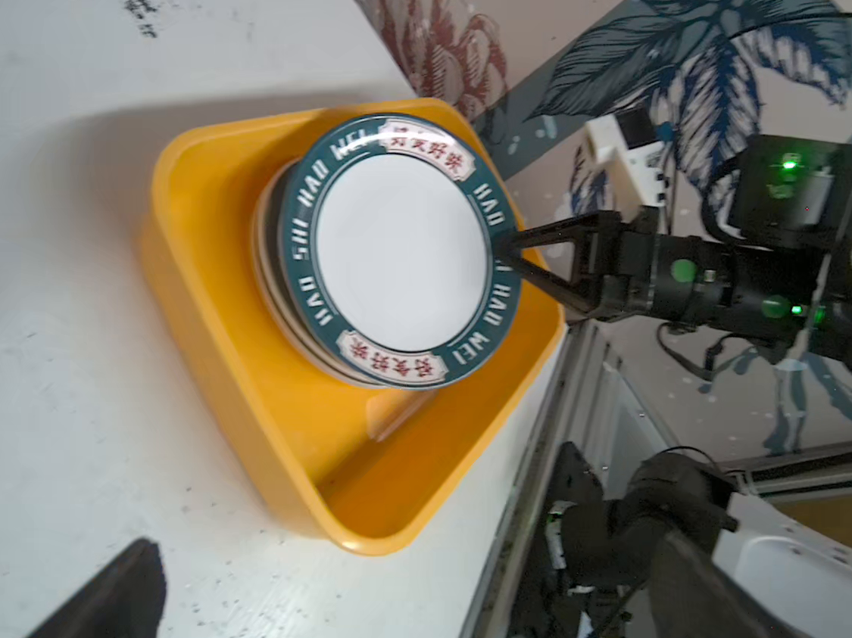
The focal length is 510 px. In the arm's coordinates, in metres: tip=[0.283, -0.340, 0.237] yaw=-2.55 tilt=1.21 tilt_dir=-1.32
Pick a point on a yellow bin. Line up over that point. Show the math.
Yellow bin: pixel (356, 461)
Going straight down, the gripper lands at: (72, 620)
Error right in the picture ≈ 0.149 m
Error up in the picture ≈ 0.091 m
Picture right, in the arm's axes = (cos(yaw), sin(yaw)) = (cos(-2.55), sin(-2.55)) = (-0.830, -0.558)
Picture up, in the arm's axes = (-sin(yaw), cos(yaw)) = (0.558, -0.830)
Move = error right × picture right + error up × picture up = 0.149 × (-0.830, -0.558) + 0.091 × (0.558, -0.830) = (-0.073, -0.159) m
New position = tip + move = (0.283, -0.340) + (-0.073, -0.159) = (0.210, -0.499) m
Length of the move = √((-0.073)² + (-0.159)²) = 0.175 m
Lined up already (within 0.02 m)? 0.175 ≥ 0.02, so no
